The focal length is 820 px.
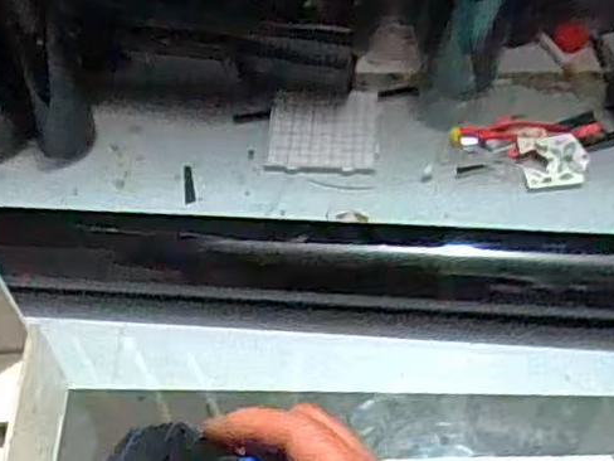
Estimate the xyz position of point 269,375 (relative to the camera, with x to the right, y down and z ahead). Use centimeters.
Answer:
(-4.1, 16.1, 90.8)

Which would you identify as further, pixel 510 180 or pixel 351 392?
pixel 510 180

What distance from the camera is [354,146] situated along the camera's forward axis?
110.8cm

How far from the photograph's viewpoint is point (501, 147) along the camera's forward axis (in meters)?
1.089

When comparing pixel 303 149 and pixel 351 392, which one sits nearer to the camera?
pixel 351 392

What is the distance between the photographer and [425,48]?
112.1 cm

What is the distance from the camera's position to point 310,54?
111.8 cm

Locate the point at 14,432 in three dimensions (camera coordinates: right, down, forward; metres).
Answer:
(-0.268, 0.185, 0.745)

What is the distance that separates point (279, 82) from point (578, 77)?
424mm

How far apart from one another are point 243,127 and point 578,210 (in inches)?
18.02

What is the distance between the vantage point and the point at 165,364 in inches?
36.43

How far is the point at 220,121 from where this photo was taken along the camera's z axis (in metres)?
1.139

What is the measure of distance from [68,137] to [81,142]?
0.070 feet

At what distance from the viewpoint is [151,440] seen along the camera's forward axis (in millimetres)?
407

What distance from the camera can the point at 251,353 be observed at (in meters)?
0.918

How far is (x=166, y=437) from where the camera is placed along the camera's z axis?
0.408 meters

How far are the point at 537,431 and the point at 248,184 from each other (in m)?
0.473

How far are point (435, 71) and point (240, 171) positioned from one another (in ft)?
0.986

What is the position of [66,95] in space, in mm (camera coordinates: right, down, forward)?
(-316, -177, 1069)

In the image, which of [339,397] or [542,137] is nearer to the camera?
[339,397]

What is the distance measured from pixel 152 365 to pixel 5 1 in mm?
488
